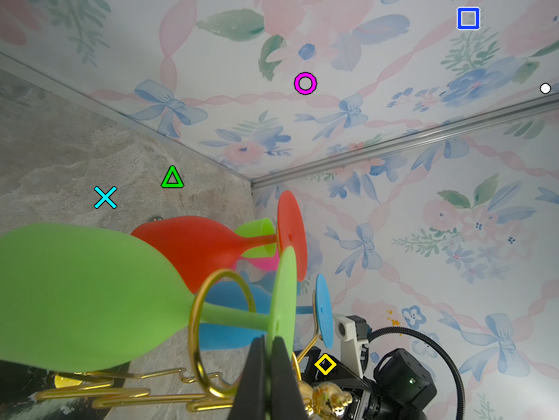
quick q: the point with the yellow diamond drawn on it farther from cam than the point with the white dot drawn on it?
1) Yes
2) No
2)
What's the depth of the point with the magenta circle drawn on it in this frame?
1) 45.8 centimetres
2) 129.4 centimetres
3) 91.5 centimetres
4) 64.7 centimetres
1)
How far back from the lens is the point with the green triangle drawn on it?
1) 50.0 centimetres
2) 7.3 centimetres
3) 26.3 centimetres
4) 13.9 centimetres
1)
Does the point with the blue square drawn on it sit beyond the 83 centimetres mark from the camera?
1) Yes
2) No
2)
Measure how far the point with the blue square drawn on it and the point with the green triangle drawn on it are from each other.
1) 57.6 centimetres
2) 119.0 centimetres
1)
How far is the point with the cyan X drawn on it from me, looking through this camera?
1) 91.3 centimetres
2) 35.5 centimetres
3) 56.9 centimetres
2)
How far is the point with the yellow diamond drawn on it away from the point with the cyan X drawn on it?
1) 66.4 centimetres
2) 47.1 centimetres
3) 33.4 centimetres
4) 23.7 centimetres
2)
